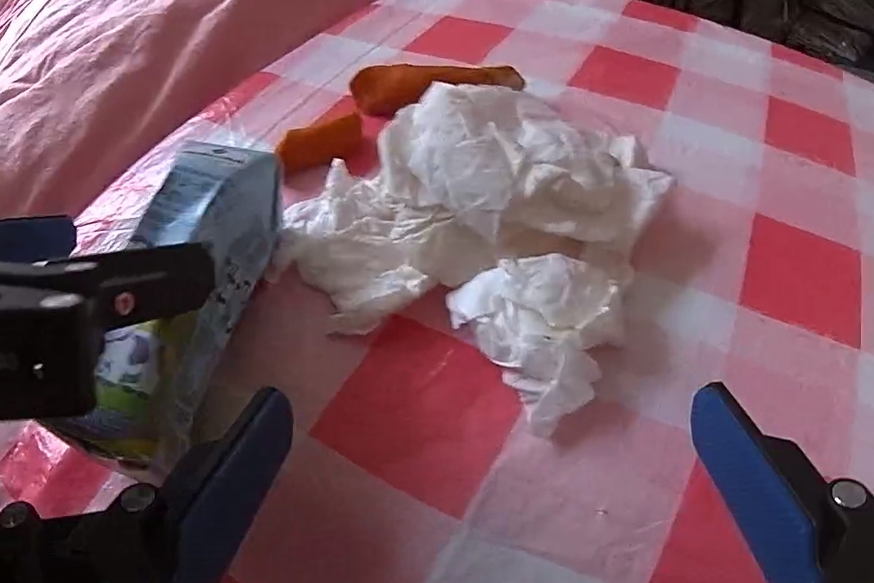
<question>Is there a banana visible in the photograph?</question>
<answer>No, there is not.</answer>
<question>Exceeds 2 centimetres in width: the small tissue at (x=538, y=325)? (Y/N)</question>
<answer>Y</answer>
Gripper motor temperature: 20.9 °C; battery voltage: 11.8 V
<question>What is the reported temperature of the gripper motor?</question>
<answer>The gripper motor temperature is reported as 20.9 °C.</answer>
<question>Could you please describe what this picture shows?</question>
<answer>The picture shows crumpled white tissues, a carton and two orange-brown pieces on a red and white checked tablecloth, with blue and black gripper parts at the edges.</answer>
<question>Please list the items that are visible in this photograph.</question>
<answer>Crumpled white tissues, carton, orange-brown pieces, checked tablecloth, gripper parts</answer>
